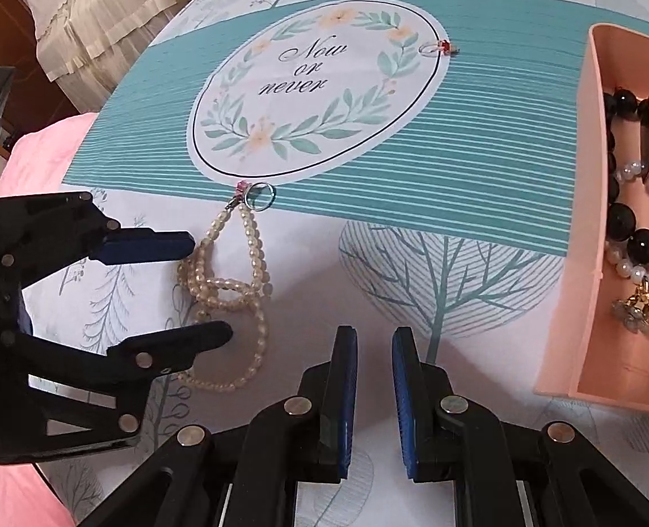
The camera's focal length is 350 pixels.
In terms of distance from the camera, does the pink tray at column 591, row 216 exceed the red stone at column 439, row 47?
no
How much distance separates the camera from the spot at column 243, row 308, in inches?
about 6.8 in
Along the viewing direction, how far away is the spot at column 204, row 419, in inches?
about 6.3 in
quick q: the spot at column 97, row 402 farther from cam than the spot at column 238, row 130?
no
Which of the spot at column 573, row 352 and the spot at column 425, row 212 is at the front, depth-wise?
the spot at column 573, row 352
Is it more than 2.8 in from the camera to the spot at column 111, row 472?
yes
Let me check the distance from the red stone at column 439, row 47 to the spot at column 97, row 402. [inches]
about 10.4 in
